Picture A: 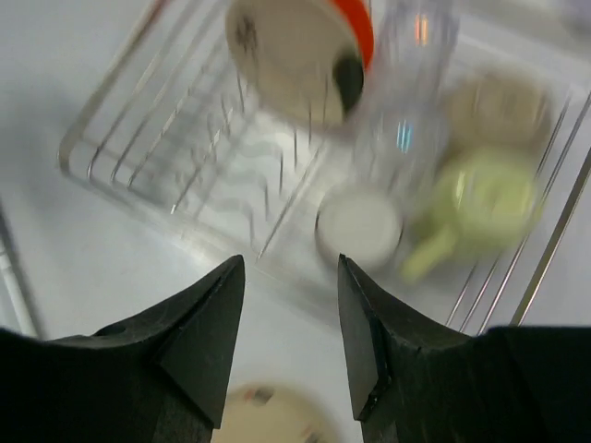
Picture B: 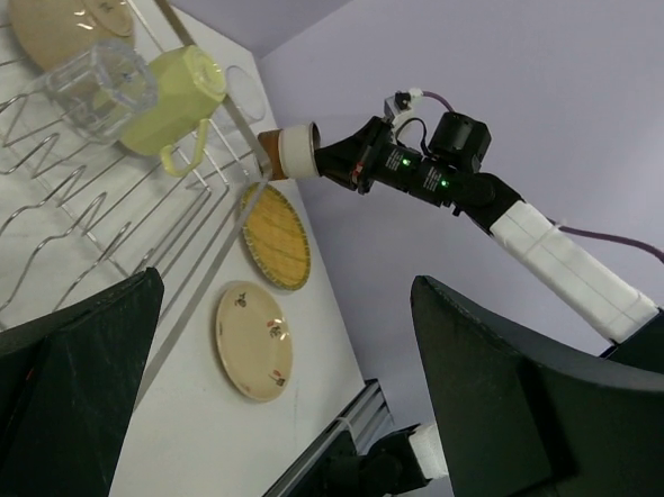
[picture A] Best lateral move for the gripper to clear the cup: left.
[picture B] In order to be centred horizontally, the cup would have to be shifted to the right.
